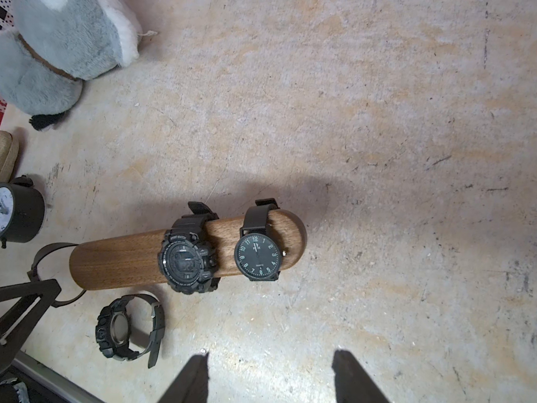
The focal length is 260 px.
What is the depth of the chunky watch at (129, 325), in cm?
29.4
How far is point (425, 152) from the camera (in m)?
0.27
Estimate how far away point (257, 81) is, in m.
0.34
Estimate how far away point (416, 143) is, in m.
0.28
